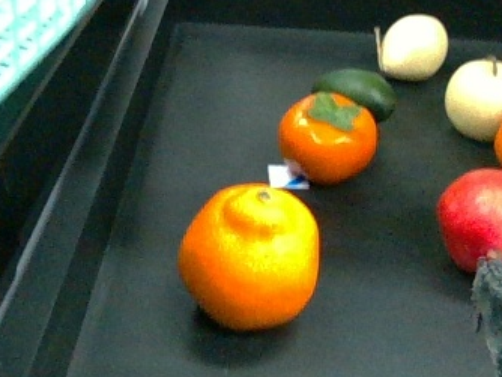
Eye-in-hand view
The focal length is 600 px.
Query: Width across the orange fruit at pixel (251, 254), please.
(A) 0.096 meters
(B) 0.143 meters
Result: (A)
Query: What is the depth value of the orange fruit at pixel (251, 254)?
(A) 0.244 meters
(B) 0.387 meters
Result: (B)
